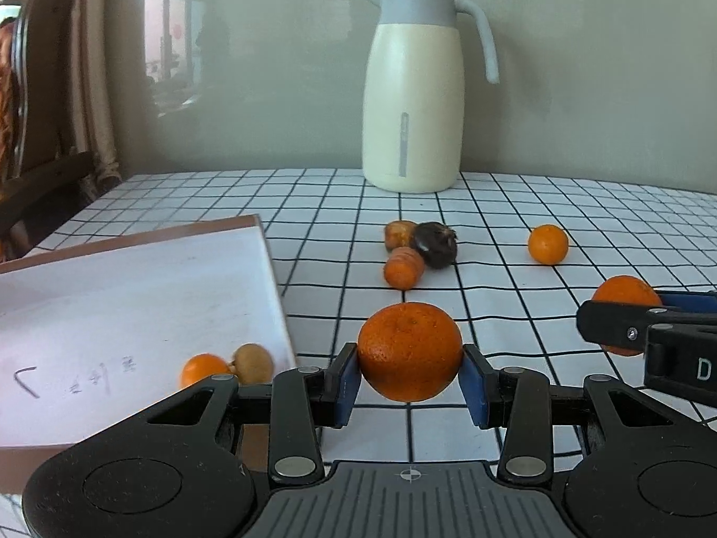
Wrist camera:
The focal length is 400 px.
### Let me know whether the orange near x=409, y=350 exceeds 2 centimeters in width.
Yes

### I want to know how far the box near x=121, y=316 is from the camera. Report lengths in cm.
It's 24.3 centimeters away.

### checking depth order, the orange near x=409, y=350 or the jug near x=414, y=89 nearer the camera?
The orange sits closer.

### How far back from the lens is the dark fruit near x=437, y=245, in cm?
The depth is 32.6 centimeters.

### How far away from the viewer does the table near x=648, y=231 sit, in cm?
That's 43.7 centimeters.

